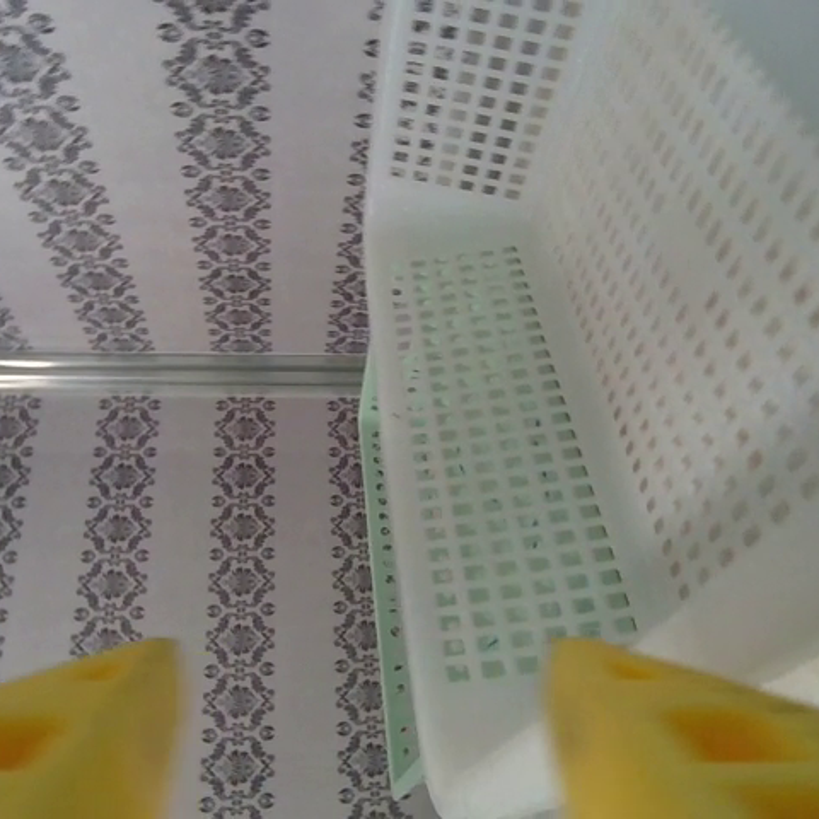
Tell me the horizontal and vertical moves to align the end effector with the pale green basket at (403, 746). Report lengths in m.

Right 0.031 metres, then down 0.348 metres

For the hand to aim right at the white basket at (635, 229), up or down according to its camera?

Up

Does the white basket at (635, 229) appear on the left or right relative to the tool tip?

Right

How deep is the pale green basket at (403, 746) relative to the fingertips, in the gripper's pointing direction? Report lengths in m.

Roughly 0.259 metres

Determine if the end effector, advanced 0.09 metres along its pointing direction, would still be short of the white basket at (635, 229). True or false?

True

